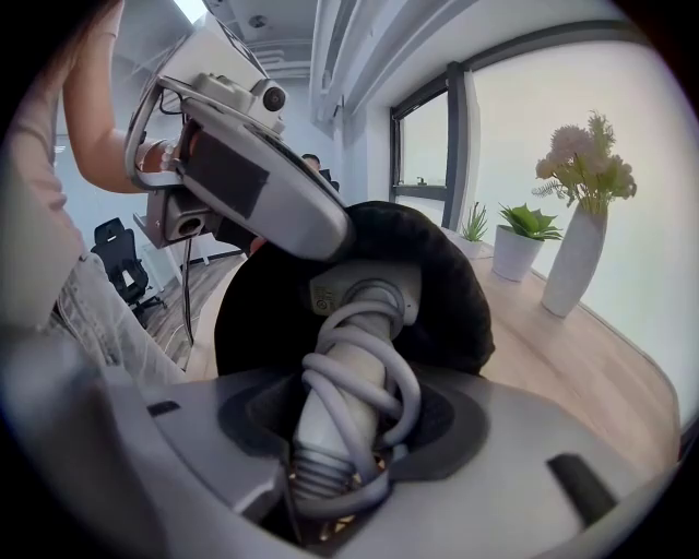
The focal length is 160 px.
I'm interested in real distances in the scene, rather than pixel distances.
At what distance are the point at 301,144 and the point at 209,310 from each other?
8.900 feet

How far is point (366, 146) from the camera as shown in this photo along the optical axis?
144.5cm

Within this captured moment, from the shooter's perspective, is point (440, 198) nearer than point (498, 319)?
No

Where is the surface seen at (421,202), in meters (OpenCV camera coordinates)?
(0.583, -0.680, 1.317)

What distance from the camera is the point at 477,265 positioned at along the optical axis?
33.8 cm

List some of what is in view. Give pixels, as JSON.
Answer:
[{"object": "grey cord", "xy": [371, 378]}]

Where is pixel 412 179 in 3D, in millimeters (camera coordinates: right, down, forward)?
(553, -964, 1397)

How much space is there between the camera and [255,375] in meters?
0.063

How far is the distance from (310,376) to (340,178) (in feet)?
8.280

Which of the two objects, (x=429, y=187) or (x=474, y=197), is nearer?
(x=474, y=197)

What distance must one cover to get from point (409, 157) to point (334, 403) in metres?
1.860

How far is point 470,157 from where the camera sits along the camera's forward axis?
754 millimetres

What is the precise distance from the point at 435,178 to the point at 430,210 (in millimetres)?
259

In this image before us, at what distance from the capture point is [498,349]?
0.148 m

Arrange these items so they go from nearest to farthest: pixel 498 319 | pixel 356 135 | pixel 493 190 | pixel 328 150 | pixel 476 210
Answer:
pixel 498 319 < pixel 476 210 < pixel 493 190 < pixel 356 135 < pixel 328 150

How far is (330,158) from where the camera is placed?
2.139 m

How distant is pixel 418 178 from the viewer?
128.5 centimetres

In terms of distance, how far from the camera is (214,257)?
2394 mm
